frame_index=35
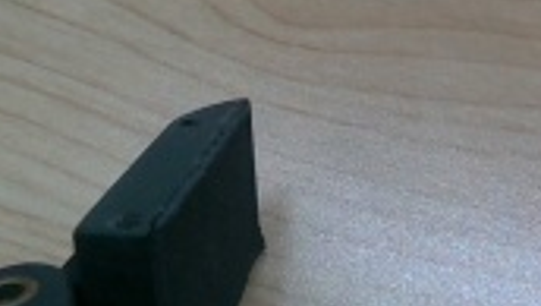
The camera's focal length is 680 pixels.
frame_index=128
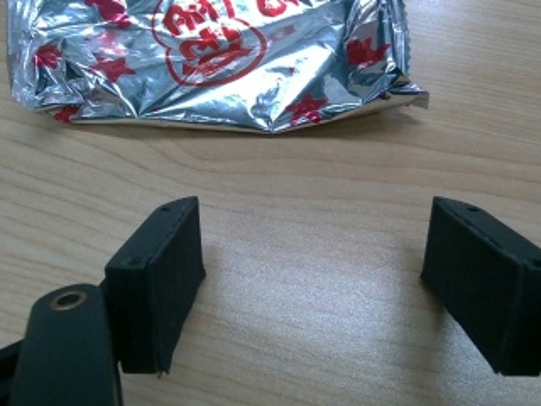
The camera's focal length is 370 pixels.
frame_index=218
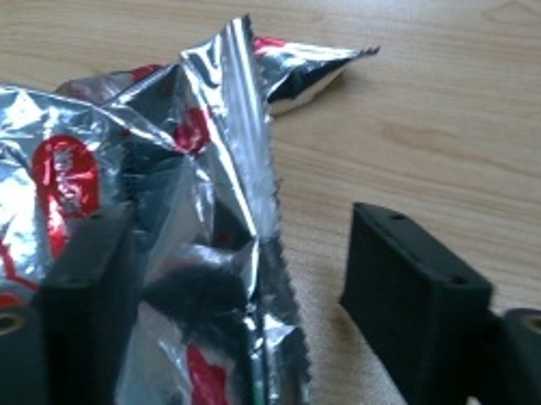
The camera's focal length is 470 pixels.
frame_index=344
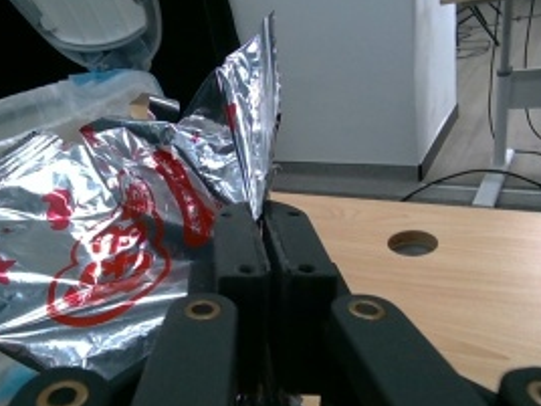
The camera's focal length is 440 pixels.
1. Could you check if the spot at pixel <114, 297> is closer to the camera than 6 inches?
yes
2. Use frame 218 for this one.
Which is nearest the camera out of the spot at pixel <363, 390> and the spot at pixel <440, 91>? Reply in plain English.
The spot at pixel <363, 390> is nearer.
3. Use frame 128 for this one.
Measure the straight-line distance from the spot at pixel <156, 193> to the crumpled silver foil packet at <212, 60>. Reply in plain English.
About 2.3 inches.
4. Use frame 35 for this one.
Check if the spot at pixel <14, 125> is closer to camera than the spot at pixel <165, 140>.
no
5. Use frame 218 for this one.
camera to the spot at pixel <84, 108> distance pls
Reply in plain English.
I'd estimate 3.8 inches.
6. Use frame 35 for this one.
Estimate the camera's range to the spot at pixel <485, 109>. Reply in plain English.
I'd say 4.4 inches.
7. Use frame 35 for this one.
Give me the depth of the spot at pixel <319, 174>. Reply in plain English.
The depth is 4.4 inches.
